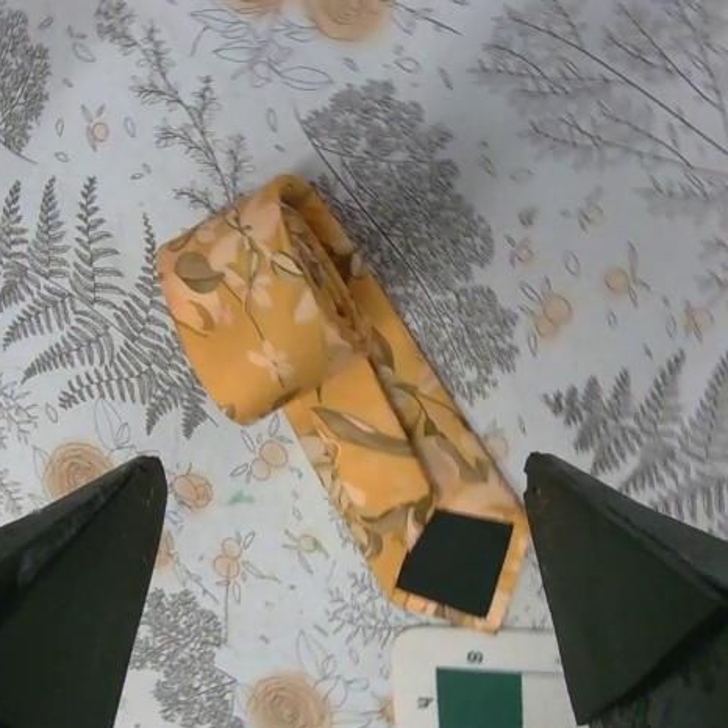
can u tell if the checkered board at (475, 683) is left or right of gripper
right
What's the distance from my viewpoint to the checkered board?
29.6 cm
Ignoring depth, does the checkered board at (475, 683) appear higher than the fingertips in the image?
no
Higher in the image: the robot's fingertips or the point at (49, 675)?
the robot's fingertips
